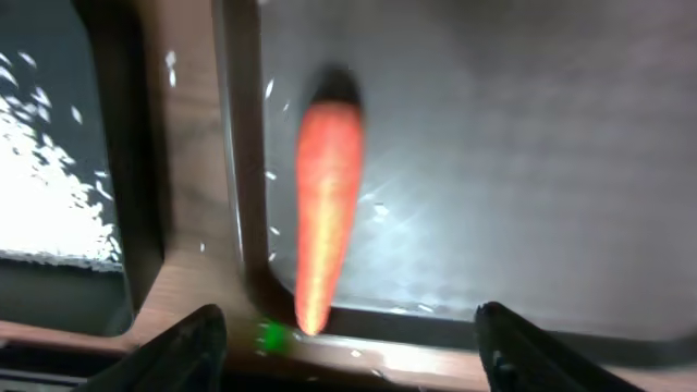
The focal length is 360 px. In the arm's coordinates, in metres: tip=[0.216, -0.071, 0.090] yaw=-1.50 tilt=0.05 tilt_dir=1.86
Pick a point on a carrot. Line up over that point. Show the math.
Carrot: pixel (330, 146)
Going straight down, the gripper lands at: (358, 188)
Offset right in the image ≈ -0.011 m
Offset up in the image ≈ 0.023 m
Image right, in the arm's axes = (cos(yaw), sin(yaw)) = (cos(-1.50), sin(-1.50)) = (0.071, -0.997)
Image up, in the arm's axes = (-sin(yaw), cos(yaw)) = (0.997, 0.071)
Move = offset right × image right + offset up × image up = -0.011 × (0.071, -0.997) + 0.023 × (0.997, 0.071) = (0.022, 0.013) m
Goal = tip + move = (0.216, -0.071) + (0.022, 0.013) = (0.238, -0.058) m
Length of the move = √(0.022² + 0.013²) = 0.026 m
Lined up before the move (within 0.02 m)? 0.026 ≥ 0.02, so no
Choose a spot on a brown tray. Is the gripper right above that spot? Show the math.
Brown tray: pixel (528, 201)
Going straight down, the gripper lands at: (358, 188)
Offset right in the image ≈ 0.087 m
Offset up in the image ≈ -0.010 m
Image right, in the arm's axes = (cos(yaw), sin(yaw)) = (cos(-1.50), sin(-1.50)) = (0.071, -0.997)
Image up, in the arm's axes = (-sin(yaw), cos(yaw)) = (0.997, 0.071)
Move = offset right × image right + offset up × image up = 0.087 × (0.071, -0.997) + (-0.010) × (0.997, 0.071) = (-0.004, -0.087) m
Goal = tip + move = (0.216, -0.071) + (-0.004, -0.087) = (0.212, -0.158) m
Length of the move = √((-0.004)² + (-0.087)²) = 0.087 m
Lined up (within 0.02 m)? 0.087 ≥ 0.02, so no
